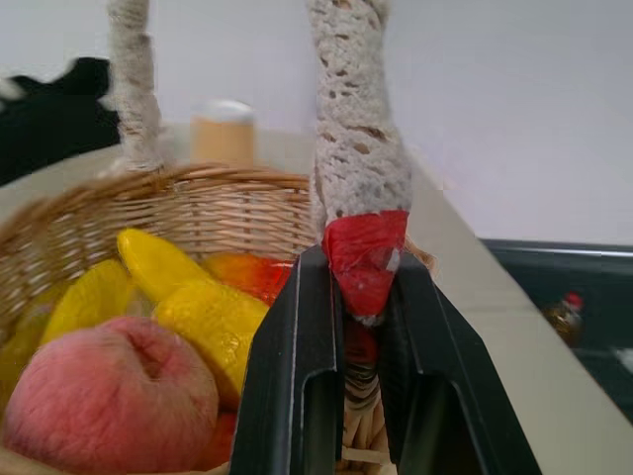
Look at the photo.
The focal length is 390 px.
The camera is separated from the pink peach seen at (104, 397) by 11cm.
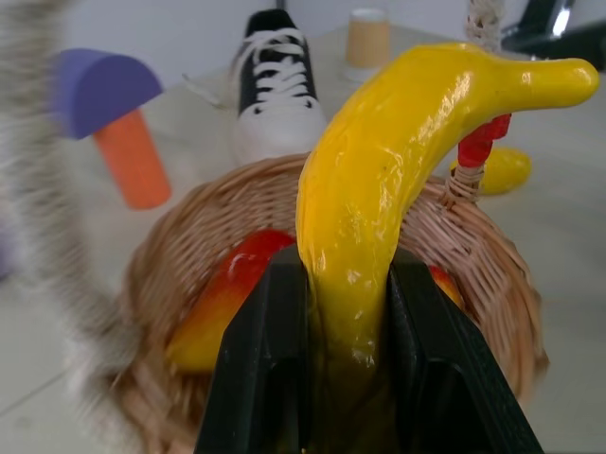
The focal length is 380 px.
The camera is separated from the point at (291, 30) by 40cm.
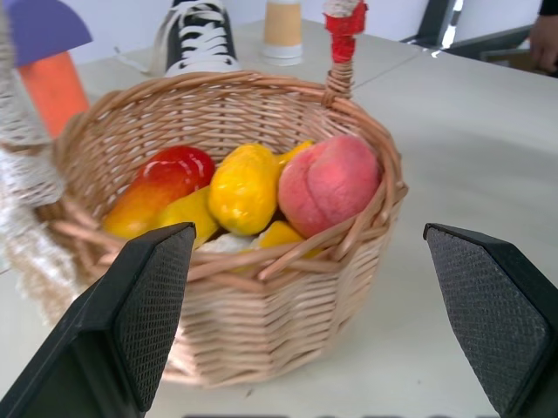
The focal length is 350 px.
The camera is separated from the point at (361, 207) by 18cm.
